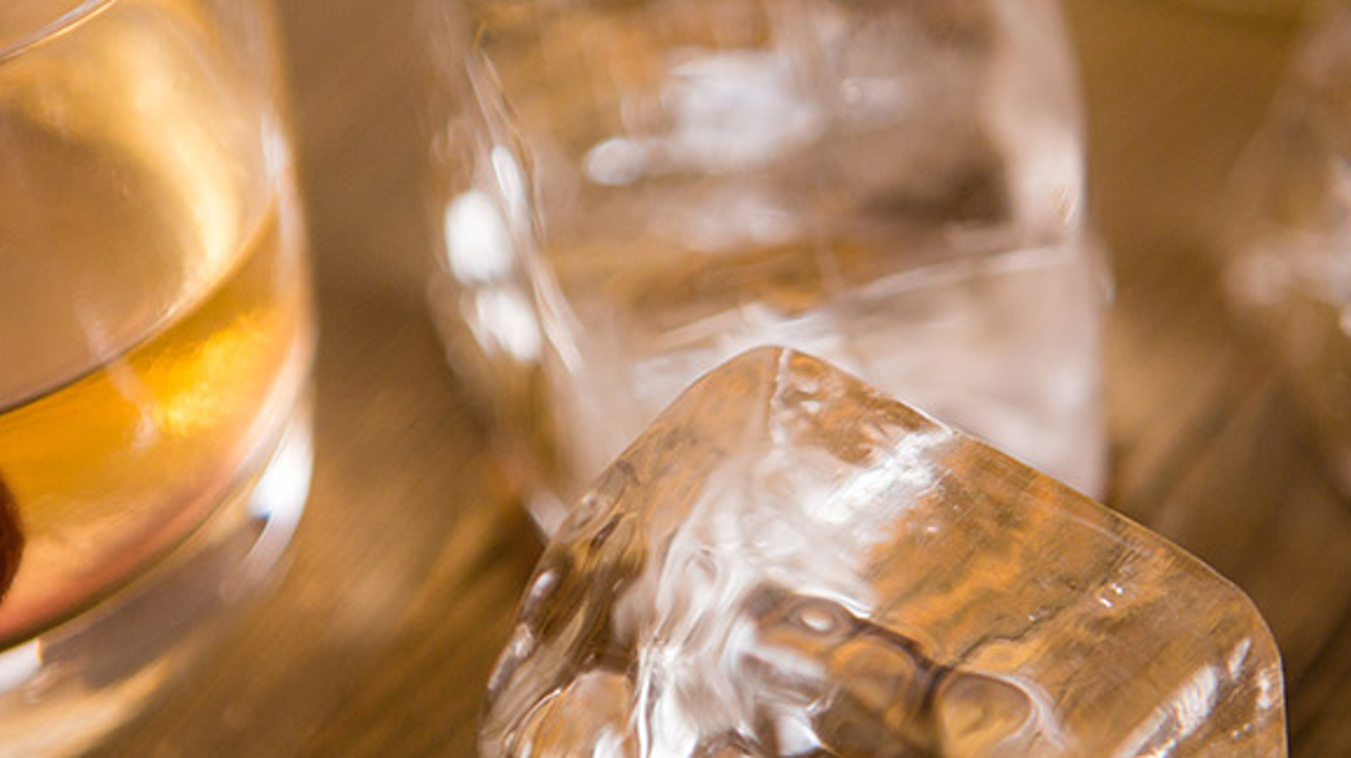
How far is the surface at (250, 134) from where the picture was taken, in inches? About 10.3 in.
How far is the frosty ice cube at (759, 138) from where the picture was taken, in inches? About 11.0 in.
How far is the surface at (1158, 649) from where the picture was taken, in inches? About 9.1 in.
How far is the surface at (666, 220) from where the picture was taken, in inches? About 10.8 in.
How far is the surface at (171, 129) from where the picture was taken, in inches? About 10.2 in.
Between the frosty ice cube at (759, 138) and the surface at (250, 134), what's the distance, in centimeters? About 4.1 cm.
